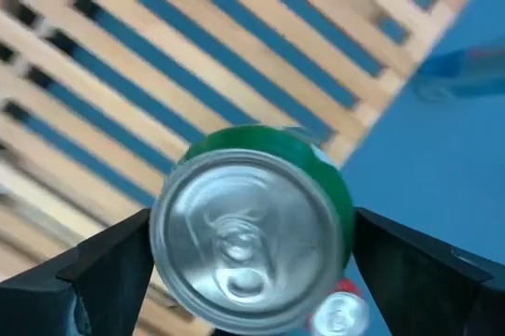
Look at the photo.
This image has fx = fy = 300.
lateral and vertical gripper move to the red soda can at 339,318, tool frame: right by 9.8 centimeters, then down by 17.4 centimeters
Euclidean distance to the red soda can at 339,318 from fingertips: 23.6 centimeters
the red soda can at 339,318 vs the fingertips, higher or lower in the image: lower
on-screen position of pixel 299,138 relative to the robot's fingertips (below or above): above
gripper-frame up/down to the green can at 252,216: up by 1.6 centimeters
